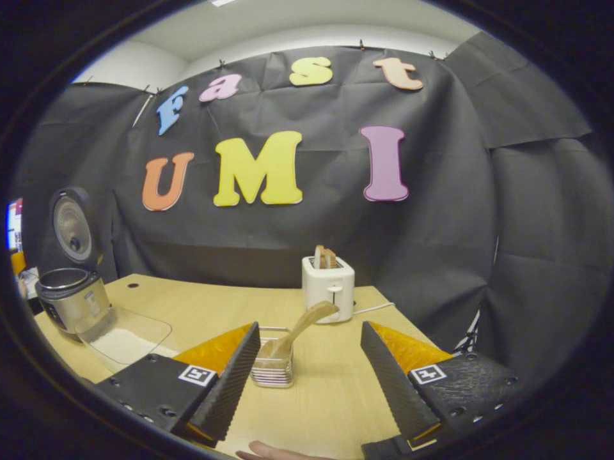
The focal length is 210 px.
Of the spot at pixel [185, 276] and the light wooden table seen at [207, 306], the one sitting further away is the spot at pixel [185, 276].
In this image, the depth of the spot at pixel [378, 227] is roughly 0.695 meters.
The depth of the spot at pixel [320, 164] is 0.703 meters.
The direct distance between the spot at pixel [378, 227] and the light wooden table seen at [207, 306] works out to 0.641 meters.
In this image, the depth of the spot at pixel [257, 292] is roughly 0.713 meters.
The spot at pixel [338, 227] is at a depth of 0.708 meters.
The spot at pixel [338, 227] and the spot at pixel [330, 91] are 0.633 meters apart.
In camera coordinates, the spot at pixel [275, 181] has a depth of 0.724 meters.
